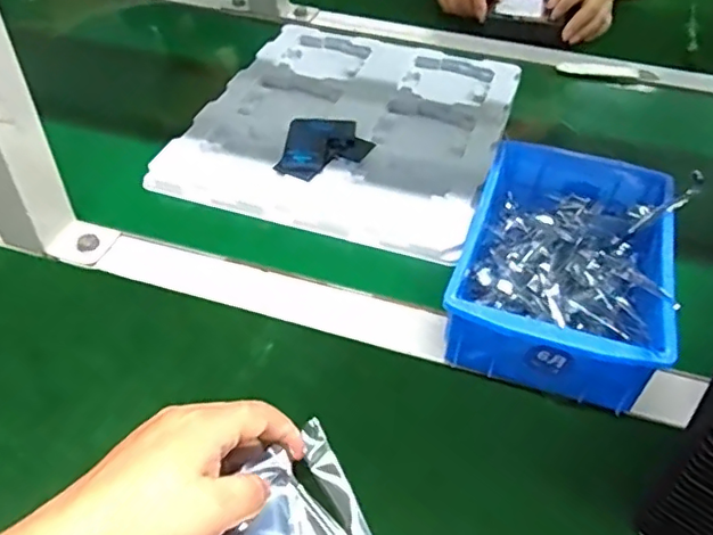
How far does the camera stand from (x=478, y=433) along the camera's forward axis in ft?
1.277

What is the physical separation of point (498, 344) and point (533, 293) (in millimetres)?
51

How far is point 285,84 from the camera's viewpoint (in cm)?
68.9

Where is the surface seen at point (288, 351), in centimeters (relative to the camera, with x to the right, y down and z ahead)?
(-4.6, 5.7, 43.7)

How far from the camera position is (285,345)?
44.1 centimetres

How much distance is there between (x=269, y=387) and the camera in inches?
16.15

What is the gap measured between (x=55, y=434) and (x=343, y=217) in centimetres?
26.6

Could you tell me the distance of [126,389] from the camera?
40.9 cm

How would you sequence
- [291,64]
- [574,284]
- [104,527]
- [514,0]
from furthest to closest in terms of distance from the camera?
[514,0] → [291,64] → [574,284] → [104,527]

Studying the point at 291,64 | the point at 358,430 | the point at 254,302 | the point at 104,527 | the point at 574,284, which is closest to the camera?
the point at 104,527

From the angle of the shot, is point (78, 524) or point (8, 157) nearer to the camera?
point (78, 524)

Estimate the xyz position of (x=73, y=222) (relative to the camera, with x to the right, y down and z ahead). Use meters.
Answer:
(-0.223, -0.035, 0.508)

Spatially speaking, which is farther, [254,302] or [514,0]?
[514,0]

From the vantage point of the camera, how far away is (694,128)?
2.216 feet

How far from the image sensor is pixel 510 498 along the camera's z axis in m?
0.360

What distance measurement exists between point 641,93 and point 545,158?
0.279 m

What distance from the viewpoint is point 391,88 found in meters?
0.678

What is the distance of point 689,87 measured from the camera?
0.715 m

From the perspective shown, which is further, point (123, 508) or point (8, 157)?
point (8, 157)

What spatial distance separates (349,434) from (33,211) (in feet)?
0.952

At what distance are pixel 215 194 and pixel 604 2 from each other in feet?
1.778

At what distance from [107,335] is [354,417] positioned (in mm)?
179

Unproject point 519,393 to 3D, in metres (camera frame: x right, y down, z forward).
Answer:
(0.104, 0.080, 0.411)
